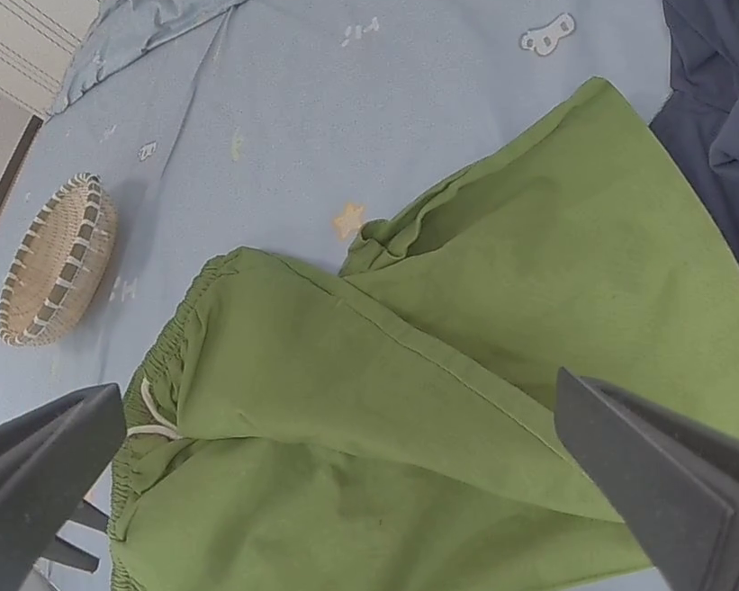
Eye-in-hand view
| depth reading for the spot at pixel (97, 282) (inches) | 21.7 |
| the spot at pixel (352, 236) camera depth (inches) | 15.3 |
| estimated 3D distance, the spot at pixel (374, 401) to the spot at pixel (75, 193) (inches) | 25.6 |
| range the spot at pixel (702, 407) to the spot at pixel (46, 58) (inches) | 92.2 |
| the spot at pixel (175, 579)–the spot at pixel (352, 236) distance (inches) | 12.1 |
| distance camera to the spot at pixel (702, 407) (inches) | 8.4 |
